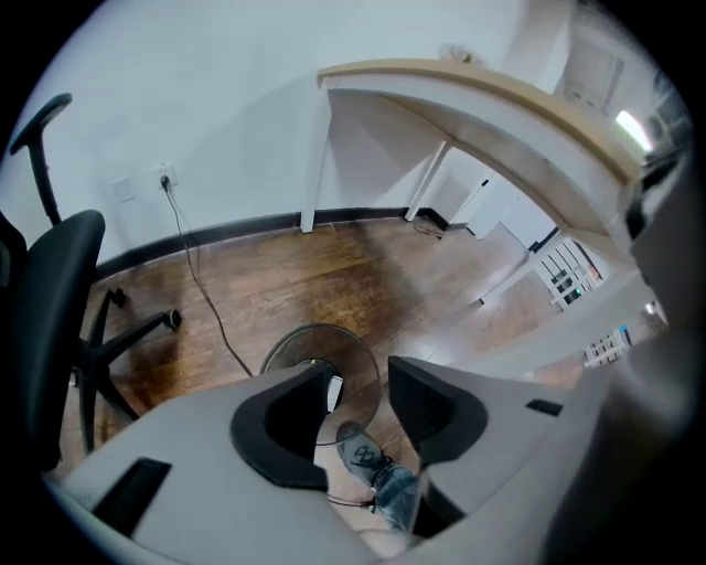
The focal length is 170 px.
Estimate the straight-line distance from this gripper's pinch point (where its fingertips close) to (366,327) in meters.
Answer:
0.569

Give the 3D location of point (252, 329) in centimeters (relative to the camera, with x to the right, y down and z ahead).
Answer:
(-35.7, 17.5, 52.1)

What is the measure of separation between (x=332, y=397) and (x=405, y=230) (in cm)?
119.7

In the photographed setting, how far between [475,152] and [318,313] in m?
1.270

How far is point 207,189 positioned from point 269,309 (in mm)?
561

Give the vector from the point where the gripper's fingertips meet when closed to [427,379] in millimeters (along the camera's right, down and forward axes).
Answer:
(29, -4, -38)

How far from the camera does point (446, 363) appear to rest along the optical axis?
2.136 feet

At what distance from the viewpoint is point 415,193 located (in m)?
1.210

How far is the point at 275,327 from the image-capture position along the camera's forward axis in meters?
0.552

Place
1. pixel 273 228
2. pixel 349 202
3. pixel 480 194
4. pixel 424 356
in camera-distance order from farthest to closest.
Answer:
1. pixel 480 194
2. pixel 349 202
3. pixel 273 228
4. pixel 424 356

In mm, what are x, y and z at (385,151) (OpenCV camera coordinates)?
(179, -713, 781)

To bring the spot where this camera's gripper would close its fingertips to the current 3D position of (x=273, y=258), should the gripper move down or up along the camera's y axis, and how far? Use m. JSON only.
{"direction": "up", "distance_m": 0.152}

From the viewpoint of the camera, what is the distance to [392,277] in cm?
87.4

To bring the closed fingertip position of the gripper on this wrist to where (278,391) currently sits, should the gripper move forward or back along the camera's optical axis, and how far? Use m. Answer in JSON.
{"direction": "back", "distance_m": 0.046}

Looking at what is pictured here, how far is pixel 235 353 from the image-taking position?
45.4cm

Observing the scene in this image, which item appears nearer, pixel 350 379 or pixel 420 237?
pixel 350 379

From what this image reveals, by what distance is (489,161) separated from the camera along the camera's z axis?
0.691 m

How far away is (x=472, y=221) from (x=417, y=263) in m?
1.324

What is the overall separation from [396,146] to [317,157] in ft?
1.638

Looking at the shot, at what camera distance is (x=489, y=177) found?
103.9 centimetres

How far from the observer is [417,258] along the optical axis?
1052 millimetres

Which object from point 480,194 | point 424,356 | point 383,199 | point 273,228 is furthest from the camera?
point 480,194

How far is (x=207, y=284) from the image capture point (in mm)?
553

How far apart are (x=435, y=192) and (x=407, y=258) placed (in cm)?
85.0

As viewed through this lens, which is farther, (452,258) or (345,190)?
(452,258)

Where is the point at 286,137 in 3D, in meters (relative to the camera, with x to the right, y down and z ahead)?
(-0.266, -0.567, 0.513)

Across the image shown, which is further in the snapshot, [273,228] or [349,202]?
[349,202]
